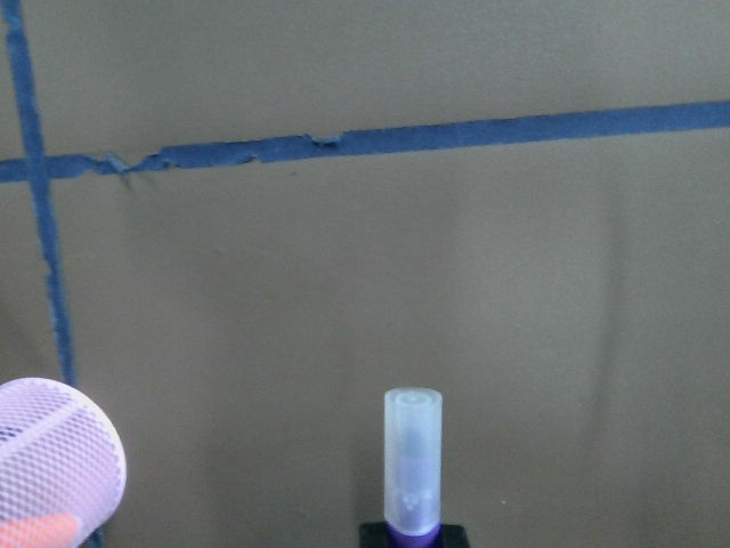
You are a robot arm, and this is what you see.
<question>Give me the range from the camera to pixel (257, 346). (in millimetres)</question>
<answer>It's roughly 235 mm from the lens.</answer>
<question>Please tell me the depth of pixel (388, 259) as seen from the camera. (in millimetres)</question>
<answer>I'd say 223 mm.</answer>
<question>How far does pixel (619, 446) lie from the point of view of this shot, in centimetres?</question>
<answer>Close to 22.3 cm.</answer>
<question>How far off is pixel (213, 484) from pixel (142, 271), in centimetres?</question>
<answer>It comes to 10.5 cm.</answer>
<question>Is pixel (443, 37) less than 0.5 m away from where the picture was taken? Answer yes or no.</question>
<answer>Yes</answer>
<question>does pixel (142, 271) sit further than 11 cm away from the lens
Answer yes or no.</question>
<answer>Yes</answer>
